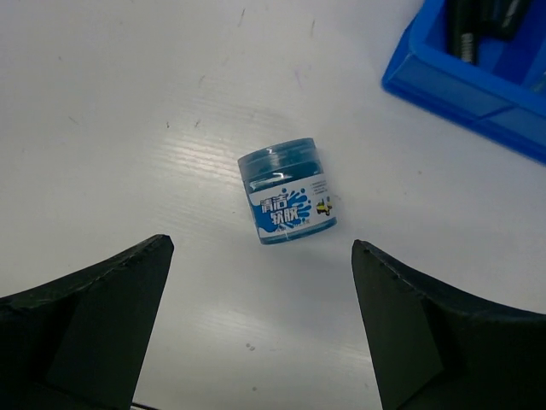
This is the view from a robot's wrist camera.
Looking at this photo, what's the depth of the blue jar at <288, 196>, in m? approx. 0.240 meters
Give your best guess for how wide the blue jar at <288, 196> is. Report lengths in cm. approx. 5.9 centimeters
